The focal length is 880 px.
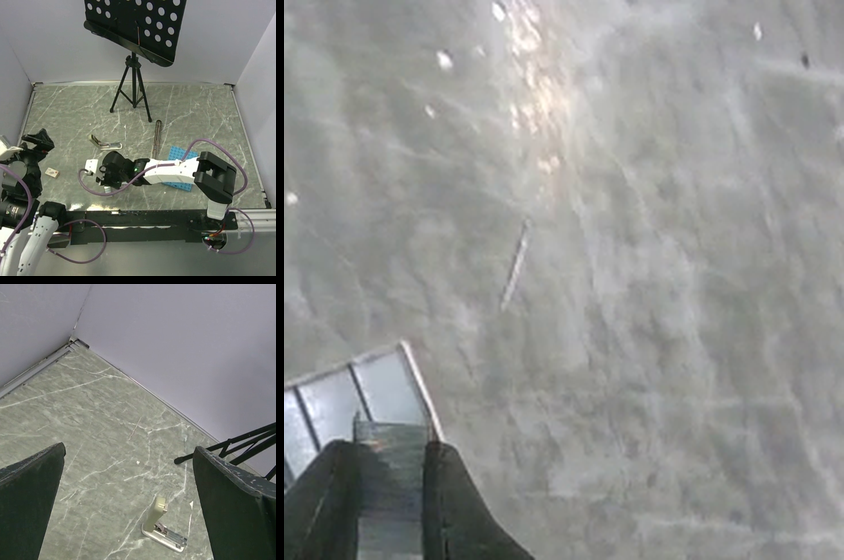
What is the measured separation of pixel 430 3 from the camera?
0.192m

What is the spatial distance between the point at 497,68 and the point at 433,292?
0.050 m

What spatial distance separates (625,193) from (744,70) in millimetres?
37

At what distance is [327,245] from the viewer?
0.189 metres

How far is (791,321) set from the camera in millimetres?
209

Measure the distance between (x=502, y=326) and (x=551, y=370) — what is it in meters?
0.015

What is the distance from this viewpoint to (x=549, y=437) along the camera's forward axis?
0.200 m

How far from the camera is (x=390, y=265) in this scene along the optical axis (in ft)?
0.630

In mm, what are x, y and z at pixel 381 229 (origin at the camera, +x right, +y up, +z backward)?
(-40, 11, -191)

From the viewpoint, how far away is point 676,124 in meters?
0.203

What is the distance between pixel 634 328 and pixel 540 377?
2.4 cm

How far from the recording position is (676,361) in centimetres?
20.5

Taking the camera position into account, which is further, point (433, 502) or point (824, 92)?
point (824, 92)

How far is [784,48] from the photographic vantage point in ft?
0.680

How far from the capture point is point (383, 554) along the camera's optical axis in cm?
19.3

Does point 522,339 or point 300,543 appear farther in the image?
point 522,339

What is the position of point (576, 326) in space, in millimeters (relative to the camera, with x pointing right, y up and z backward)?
(2, -10, -200)

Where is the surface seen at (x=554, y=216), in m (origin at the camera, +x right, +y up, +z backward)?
(-0.003, 0.014, -0.198)

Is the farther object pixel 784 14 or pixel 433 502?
pixel 784 14

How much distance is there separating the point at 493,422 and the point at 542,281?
0.110 feet

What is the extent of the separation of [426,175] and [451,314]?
0.101ft
